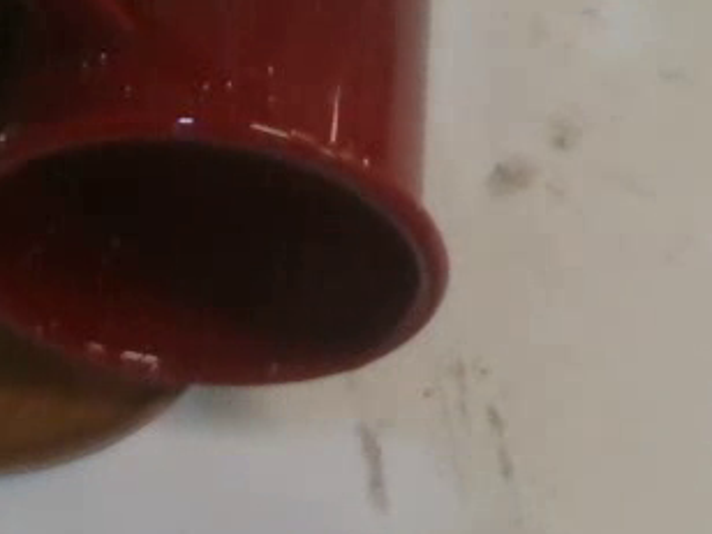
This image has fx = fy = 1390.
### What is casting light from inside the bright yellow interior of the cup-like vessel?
Nothing; its interior is dark red.

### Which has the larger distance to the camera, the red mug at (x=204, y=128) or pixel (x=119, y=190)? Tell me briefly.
Pixel (x=119, y=190), I'd say.

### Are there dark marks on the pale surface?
Yes, there are several dark marks on the pale surface.

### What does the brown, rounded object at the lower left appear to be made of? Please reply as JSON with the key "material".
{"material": "wood"}

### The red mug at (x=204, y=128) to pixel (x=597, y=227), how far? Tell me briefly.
Roughly 175 mm in a straight line.

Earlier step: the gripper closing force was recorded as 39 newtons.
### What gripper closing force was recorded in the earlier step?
39 newtons.

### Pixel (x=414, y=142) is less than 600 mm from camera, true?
yes

